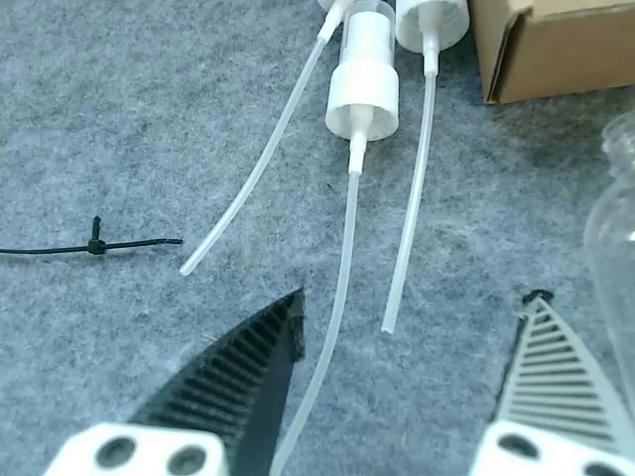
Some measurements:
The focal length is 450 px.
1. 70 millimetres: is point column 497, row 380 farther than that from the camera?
yep
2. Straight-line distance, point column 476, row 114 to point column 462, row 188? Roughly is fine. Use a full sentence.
As the crow flies, point column 476, row 114 to point column 462, row 188 is 25 millimetres.
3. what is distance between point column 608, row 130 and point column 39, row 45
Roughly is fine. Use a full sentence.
Point column 39, row 45 lies at a distance from point column 608, row 130 of about 221 millimetres.
